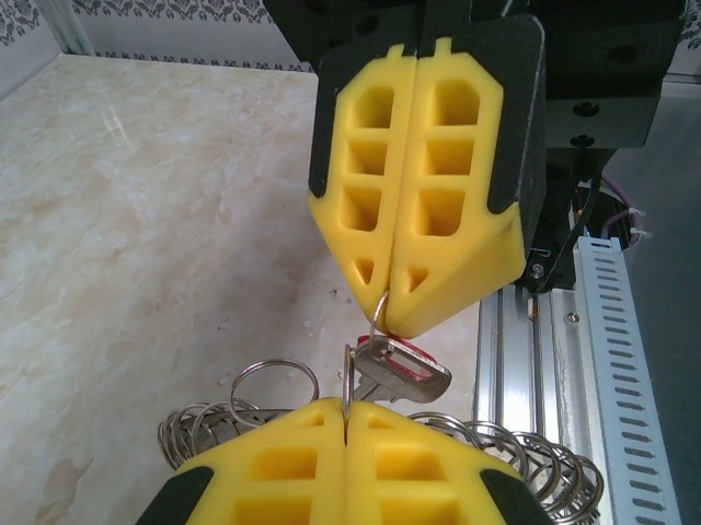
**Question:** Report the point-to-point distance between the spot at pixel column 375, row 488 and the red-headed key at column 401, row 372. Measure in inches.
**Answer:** 1.9

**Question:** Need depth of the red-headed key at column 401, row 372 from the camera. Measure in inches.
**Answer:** 4.2

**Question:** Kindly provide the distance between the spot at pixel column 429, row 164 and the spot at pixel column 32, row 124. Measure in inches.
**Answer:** 27.3

